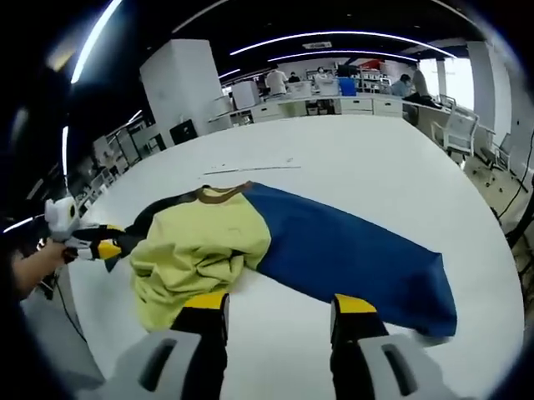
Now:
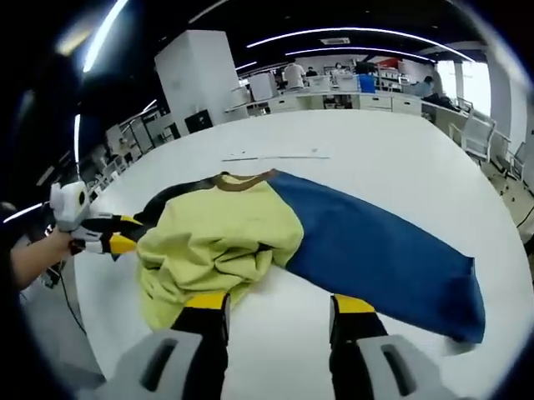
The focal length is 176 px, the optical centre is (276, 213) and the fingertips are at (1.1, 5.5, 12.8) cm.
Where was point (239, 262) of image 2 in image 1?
[216, 267]
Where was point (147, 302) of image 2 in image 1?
[140, 305]
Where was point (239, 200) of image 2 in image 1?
[218, 212]
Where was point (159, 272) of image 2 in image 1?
[150, 278]
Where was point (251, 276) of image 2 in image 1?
[226, 278]
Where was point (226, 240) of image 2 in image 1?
[204, 248]
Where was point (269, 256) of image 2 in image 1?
[241, 260]
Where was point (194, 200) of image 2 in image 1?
[179, 213]
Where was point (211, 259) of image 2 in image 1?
[193, 265]
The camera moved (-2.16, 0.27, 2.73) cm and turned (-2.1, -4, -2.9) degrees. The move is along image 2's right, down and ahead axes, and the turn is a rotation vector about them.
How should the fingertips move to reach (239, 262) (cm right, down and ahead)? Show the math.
Match in image 1: (216, 267)
Lens distortion: too large to triangulate
Estimated depth: about 17.2 cm
Right of the camera: about -3.8 cm
Down from the camera: about 5.1 cm
From the fingertips = (right, down, depth) - fingertips = (-3.8, 5.1, 17.2) - (1.1, 5.5, 12.8) = (-4.9, -0.4, 4.4) cm
If I closed now, would that point be between the fingertips? no
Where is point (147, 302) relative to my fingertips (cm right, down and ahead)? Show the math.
Match in image 1: (140, 305)
Lens distortion: too large to triangulate
Estimated depth: about 16.6 cm
Right of the camera: about -17.3 cm
Down from the camera: about 11.9 cm
From the fingertips = (right, down, depth) - fingertips = (-17.3, 11.9, 16.6) - (1.1, 5.5, 12.8) = (-18.4, 6.4, 3.8) cm
If I closed now, would that point be between the fingertips? no
